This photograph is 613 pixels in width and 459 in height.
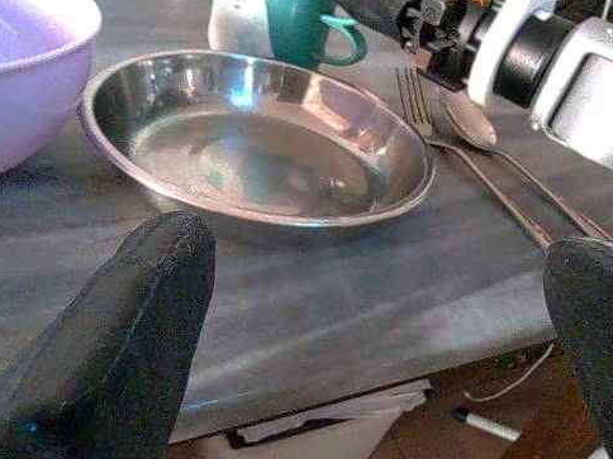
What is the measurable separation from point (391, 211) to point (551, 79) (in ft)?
0.34

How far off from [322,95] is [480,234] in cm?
11.8

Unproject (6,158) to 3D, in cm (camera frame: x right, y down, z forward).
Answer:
(-9.8, -2.3, 17.4)

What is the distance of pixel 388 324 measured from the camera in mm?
194

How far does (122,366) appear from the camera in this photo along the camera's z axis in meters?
0.06

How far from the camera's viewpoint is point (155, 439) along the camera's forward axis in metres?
0.07

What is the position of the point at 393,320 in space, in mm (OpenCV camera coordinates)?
(33, 35, 196)

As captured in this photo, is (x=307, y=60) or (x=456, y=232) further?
(x=307, y=60)

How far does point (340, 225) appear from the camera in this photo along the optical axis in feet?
0.65

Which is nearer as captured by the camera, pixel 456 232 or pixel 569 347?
pixel 569 347

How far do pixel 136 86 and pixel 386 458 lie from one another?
2.877 feet

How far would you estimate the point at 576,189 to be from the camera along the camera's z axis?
325 mm

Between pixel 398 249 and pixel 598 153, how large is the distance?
0.349ft

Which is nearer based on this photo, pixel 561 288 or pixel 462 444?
pixel 561 288

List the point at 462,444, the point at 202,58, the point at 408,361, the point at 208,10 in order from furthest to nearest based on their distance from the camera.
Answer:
the point at 462,444
the point at 208,10
the point at 202,58
the point at 408,361

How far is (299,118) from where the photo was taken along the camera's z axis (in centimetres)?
28.9

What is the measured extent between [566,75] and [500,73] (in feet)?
0.10

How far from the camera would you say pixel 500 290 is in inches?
8.82

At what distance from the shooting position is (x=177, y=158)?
0.24 m

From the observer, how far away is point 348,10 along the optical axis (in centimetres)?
29.0

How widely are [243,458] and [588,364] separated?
0.71 meters

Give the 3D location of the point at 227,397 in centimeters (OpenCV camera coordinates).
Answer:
(-2.4, 5.1, 15.8)

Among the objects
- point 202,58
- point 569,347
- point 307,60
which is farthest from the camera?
point 307,60
